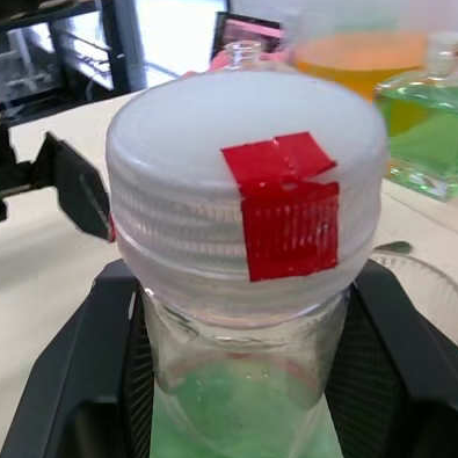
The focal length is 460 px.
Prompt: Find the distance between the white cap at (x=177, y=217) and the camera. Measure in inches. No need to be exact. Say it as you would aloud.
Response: Two inches

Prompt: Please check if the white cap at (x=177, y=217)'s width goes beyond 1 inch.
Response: Yes

